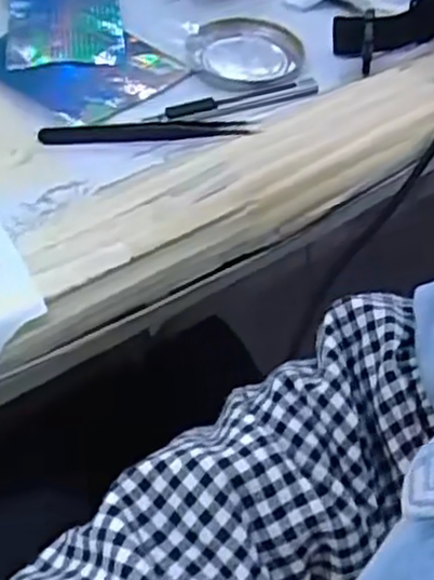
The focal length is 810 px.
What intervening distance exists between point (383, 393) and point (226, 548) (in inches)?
3.65

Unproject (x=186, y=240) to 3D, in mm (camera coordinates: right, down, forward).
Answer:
(-16, -27, 436)

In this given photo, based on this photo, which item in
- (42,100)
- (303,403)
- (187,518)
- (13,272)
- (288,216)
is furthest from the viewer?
(42,100)

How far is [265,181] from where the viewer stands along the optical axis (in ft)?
1.509

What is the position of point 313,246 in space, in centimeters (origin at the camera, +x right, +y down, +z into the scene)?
(6.3, -2.8, 51.8)

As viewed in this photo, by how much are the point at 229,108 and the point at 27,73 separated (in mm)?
136

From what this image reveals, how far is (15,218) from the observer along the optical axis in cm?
44.0

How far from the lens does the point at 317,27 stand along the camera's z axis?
0.577m

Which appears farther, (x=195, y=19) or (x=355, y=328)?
(x=195, y=19)

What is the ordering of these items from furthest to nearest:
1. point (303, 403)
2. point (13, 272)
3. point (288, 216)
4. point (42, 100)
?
1. point (42, 100)
2. point (288, 216)
3. point (13, 272)
4. point (303, 403)

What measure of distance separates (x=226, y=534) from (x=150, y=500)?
0.116 ft

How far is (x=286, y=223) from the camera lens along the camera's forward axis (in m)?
0.462

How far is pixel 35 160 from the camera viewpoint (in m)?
0.478

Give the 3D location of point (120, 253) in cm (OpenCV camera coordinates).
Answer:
(-5.0, -1.9, 42.4)

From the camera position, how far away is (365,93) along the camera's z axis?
51.3 centimetres

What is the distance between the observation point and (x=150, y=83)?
1.755 feet

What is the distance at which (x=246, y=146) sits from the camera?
47.4cm

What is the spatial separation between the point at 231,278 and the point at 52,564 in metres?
0.197

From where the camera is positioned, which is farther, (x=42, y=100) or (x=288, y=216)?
(x=42, y=100)

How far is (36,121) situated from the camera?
0.496 meters

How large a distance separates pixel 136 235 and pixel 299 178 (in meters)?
0.103

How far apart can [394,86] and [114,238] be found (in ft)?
0.725
